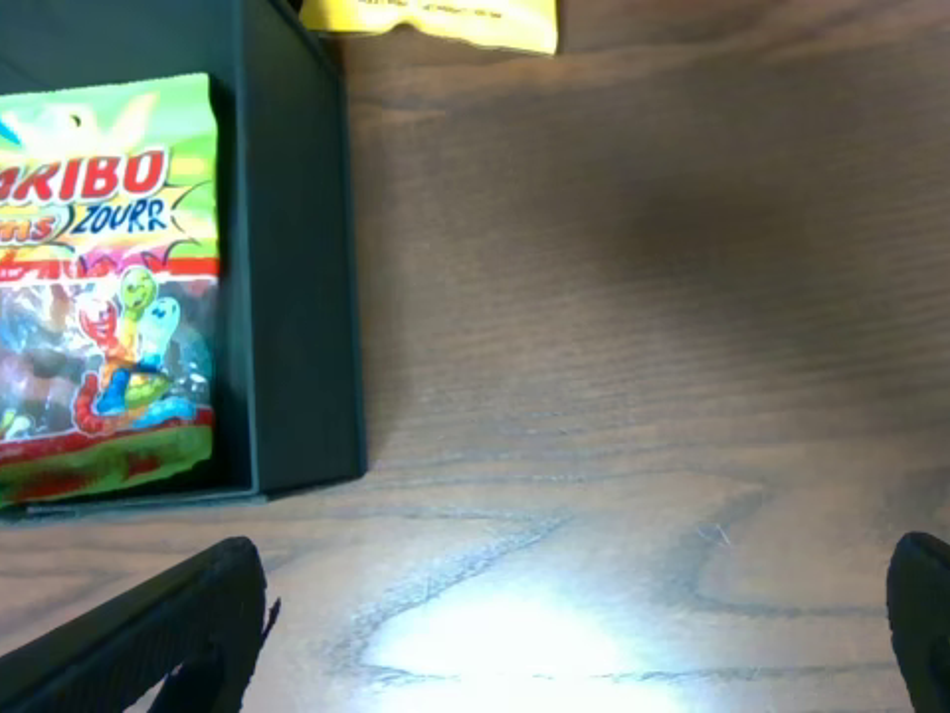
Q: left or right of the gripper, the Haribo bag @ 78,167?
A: Left, as far as I can tell.
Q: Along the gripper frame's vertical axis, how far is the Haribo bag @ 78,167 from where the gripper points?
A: It's 3.0cm up in the gripper's frame.
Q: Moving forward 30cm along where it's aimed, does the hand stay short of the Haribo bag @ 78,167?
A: No.
